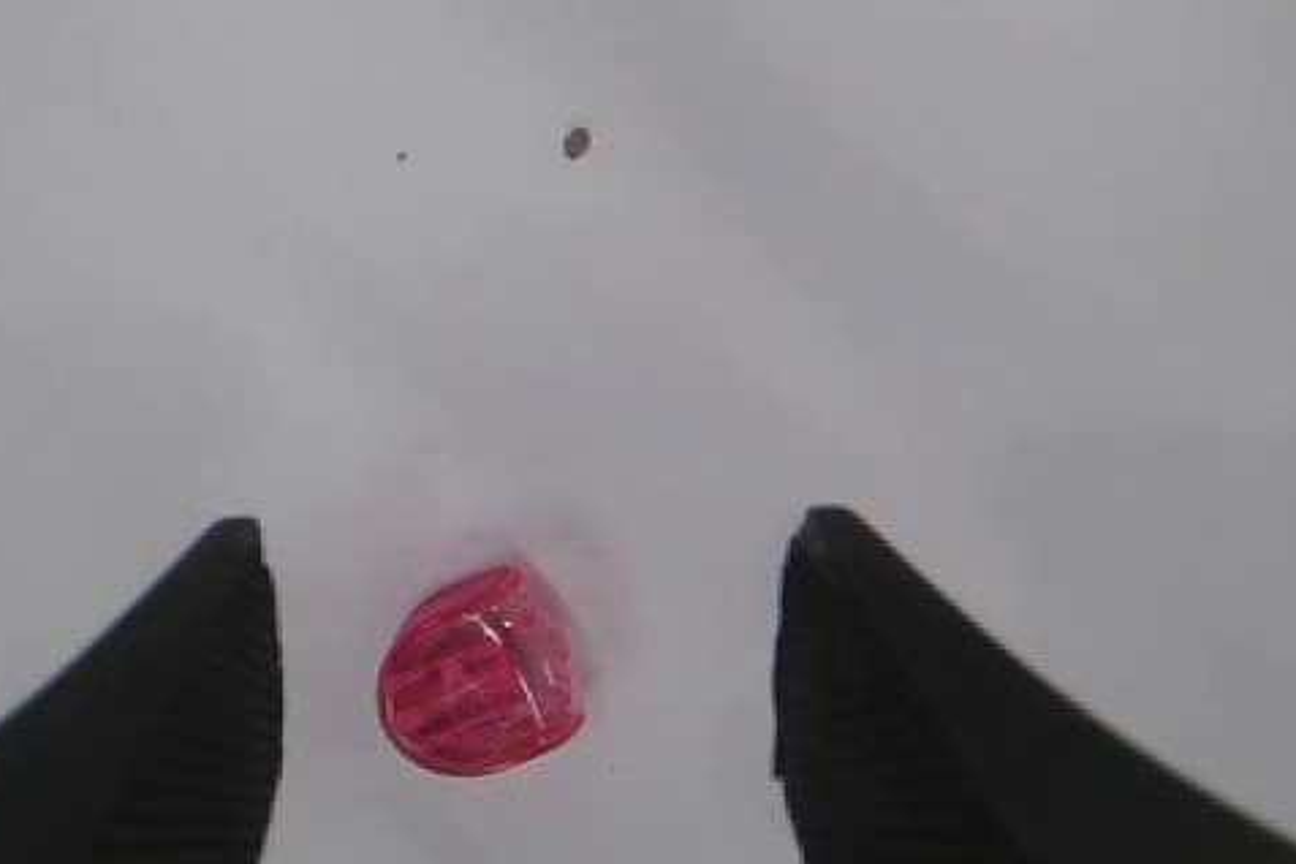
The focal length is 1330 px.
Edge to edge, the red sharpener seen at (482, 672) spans 0.045 m.
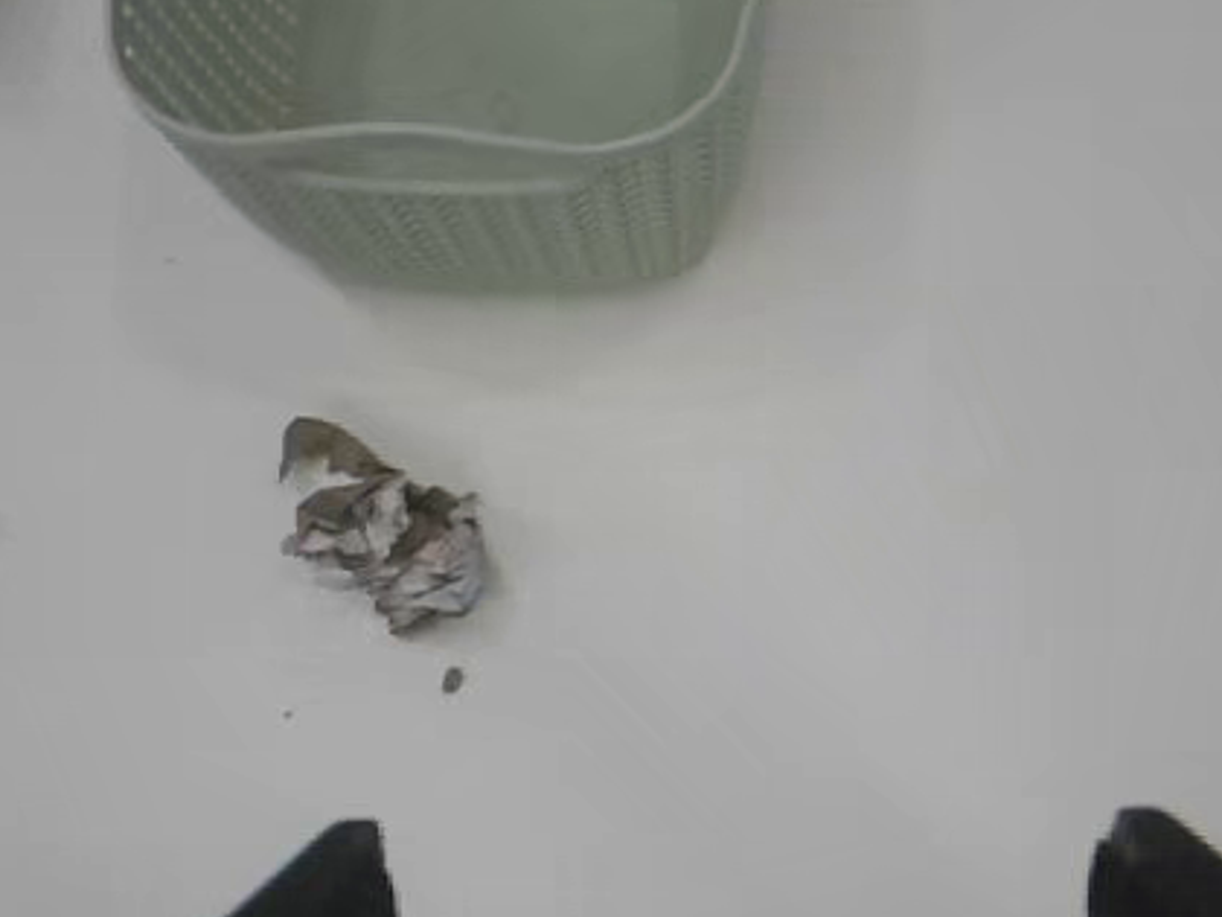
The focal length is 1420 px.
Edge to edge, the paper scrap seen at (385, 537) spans 0.032 m.
